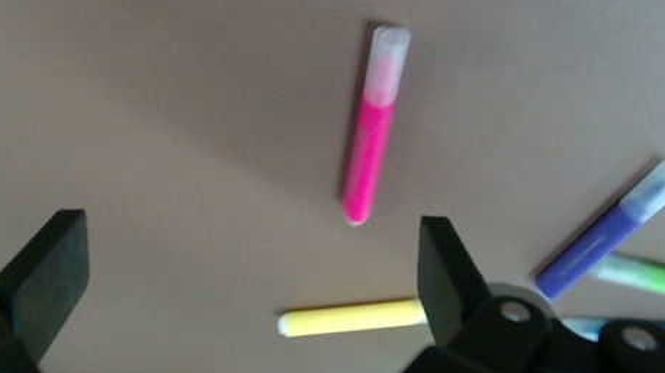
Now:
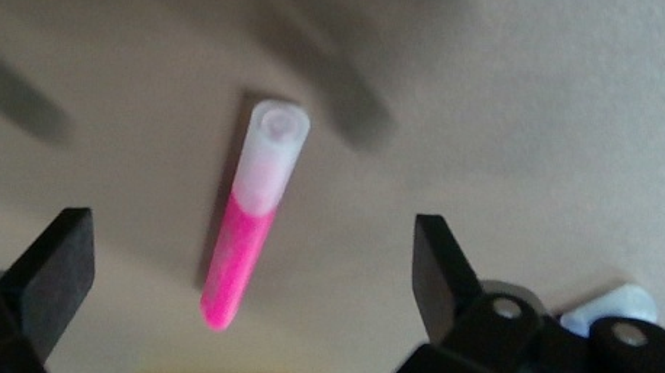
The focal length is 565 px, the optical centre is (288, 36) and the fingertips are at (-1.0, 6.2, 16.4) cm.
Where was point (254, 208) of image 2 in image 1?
[380, 101]
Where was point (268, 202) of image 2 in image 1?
[389, 94]
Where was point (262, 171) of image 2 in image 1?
[383, 70]
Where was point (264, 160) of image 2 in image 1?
[385, 61]
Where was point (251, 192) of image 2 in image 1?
[377, 89]
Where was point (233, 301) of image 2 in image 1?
[368, 191]
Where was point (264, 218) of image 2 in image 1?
[387, 108]
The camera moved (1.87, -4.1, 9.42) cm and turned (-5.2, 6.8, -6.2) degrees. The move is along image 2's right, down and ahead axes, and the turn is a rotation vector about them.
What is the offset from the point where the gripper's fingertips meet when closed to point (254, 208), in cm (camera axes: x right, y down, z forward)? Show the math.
In image 1: (380, 101)
Lens distortion: small
Corrected for the turn = (380, 101) rotated by (5.2, -6.8, 6.2) degrees = (307, 55)
Shift in y = 55 - 208 = -153 px
Pixels from centre = 55 - 36 = 19 px
Depth = (focal length * move down - pixels from centre * move ahead) / shift = (565 * (-4.1) - 19 * 9.42) / (-153) = (-2316.5 - 178.98) / (-153) = -2495.48 / (-153) = 16.3 cm
Right of the camera = (x - centre x) * depth / focal length = (254 - 288) * 16.3 / 565 = -1.0 cm
Down from the camera = (y - centre y) * depth / focal length = (208 - 36) * 16.3 / 565 = 5.0 cm
From the fingertips = (right, down, depth) - fingertips = (-1.0, 5.0, 16.3) - (-1.0, 6.2, 16.4) = (0.0, -1.2, -0.1) cm
Would the fingertips close on that exact spot? maybe
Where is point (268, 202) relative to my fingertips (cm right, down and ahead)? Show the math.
In image 1: (389, 94)
Lens distortion: small
Corrected for the turn = (389, 94) rotated by (5.2, -6.8, 6.2) degrees = (317, 49)
Shift in y = 49 - 202 = -153 px
Pixels from centre = 49 - 36 = 13 px
Depth = (focal length * move down - pixels from centre * move ahead) / shift = (565 * (-4.1) - 13 * 9.42) / (-153) = (-2316.5 - 122.46) / (-153) = -2438.96 / (-153) = 15.9 cm
Right of the camera = (x - centre x) * depth / focal length = (268 - 288) * 15.9 / 565 = -0.6 cm
Down from the camera = (y - centre y) * depth / focal length = (202 - 36) * 15.9 / 565 = 4.7 cm
From the fingertips = (right, down, depth) - fingertips = (-0.6, 4.7, 15.9) - (-1.0, 6.2, 16.4) = (0.4, -1.5, -0.5) cm
Would the fingertips close on that exact spot? maybe
